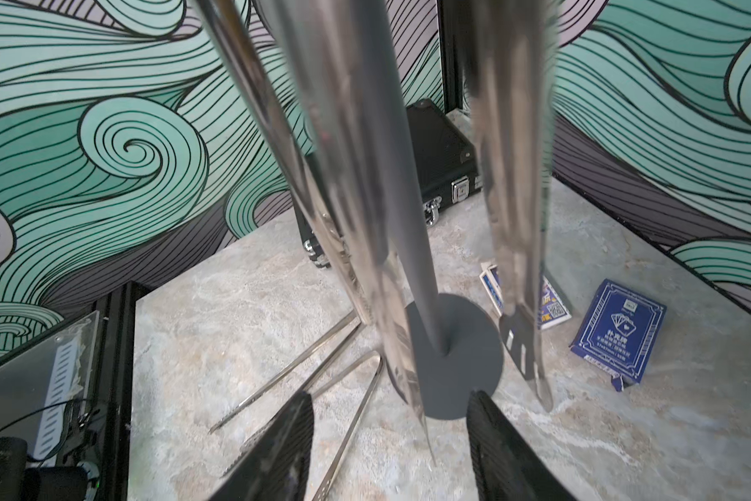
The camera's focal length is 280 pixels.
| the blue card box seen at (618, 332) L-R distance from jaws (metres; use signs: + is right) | +0.255 |
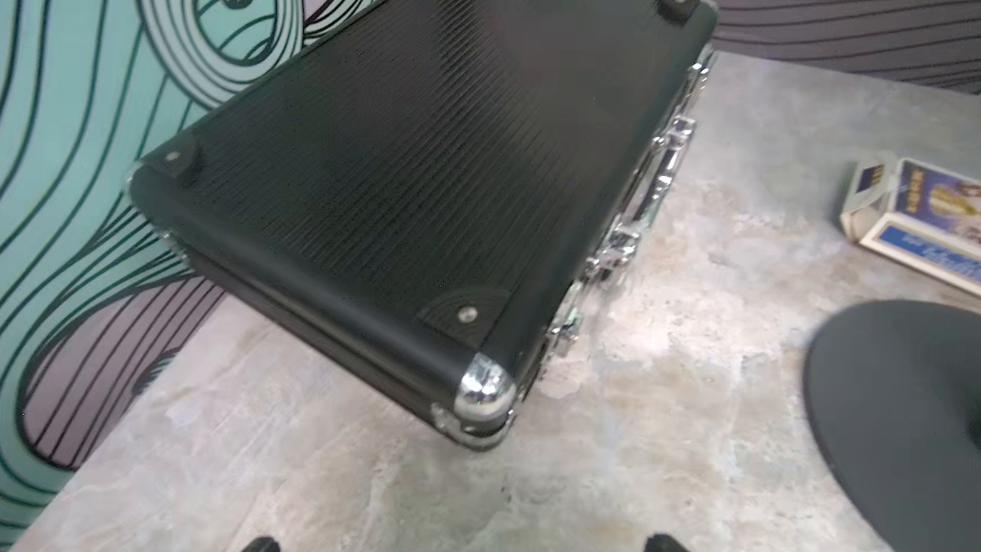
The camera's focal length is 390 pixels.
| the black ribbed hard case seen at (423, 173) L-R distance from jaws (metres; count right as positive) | -0.017 |
